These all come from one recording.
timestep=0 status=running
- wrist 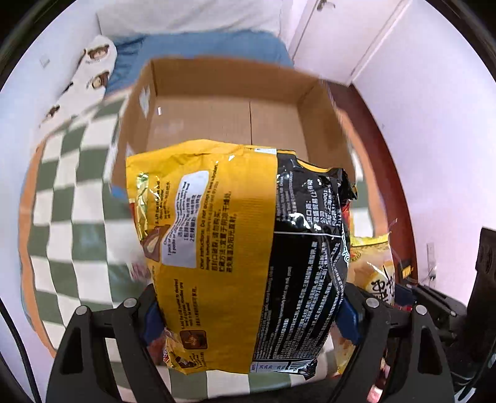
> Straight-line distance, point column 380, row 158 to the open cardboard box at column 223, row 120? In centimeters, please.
Close to 175.1 cm.
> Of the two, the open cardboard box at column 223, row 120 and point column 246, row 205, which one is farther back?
The open cardboard box at column 223, row 120, by depth.
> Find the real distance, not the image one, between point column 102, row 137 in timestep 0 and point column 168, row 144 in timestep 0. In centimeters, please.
Somewhere around 14.0 cm.
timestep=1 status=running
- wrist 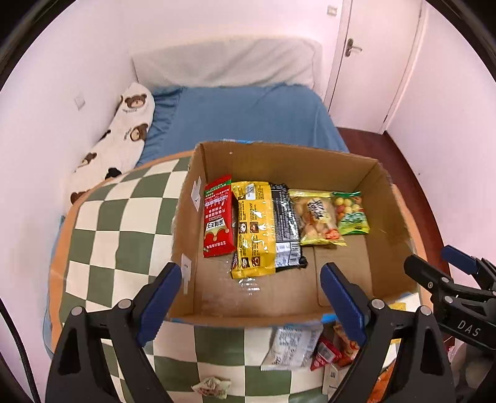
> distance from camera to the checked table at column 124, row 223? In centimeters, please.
Somewhere near 30.6 cm.
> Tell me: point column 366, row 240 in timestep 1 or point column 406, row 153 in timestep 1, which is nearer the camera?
point column 366, row 240 in timestep 1
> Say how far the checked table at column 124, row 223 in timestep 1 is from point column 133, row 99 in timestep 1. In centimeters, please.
It's about 119.4 cm.
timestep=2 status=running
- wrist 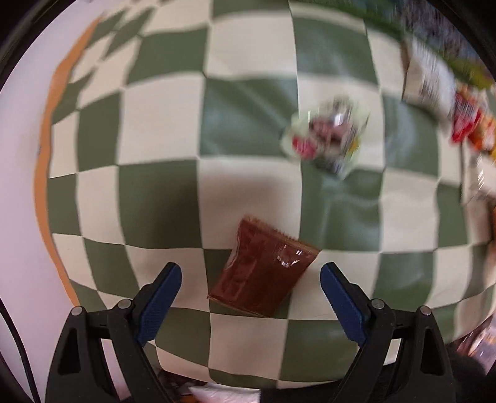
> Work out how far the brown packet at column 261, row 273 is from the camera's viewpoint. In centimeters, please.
Looks like 12.2 cm.
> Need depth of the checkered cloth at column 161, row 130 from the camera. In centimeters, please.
About 11.8 cm from the camera.
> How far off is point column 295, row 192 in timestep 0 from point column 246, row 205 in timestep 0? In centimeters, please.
It comes to 2.0 cm.
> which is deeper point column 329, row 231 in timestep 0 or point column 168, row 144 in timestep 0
Point column 168, row 144 in timestep 0, it's more distant.
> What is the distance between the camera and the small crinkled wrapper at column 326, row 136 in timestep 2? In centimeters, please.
Roughly 10.8 cm.
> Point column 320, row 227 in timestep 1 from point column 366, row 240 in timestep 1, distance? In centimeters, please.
About 12.4 cm.
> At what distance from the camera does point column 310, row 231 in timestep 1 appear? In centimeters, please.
Point column 310, row 231 in timestep 1 sits about 29.7 cm away.
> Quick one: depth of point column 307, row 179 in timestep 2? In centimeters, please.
Depth: 12.2 cm.
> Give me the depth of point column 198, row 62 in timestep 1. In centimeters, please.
118.1 cm.
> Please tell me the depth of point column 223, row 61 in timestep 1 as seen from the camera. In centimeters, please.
118.8 cm, roughly.
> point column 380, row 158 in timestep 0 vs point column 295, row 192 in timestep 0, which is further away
That's point column 380, row 158 in timestep 0.
